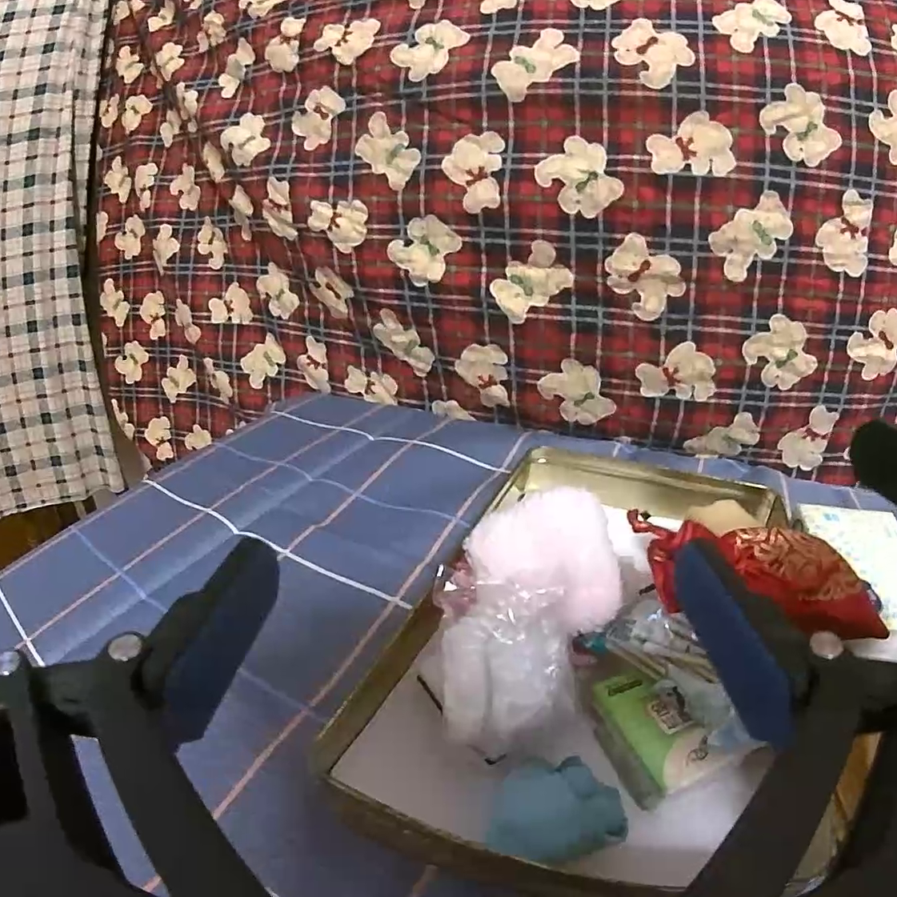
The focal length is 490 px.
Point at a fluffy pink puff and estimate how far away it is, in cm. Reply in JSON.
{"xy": [548, 541], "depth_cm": 21.2}
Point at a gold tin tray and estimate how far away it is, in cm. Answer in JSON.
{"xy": [658, 490], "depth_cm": 35.0}
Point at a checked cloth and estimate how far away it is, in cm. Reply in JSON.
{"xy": [748, 158], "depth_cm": 32.3}
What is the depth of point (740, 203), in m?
0.341
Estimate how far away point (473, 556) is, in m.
0.222
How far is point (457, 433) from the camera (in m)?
0.496
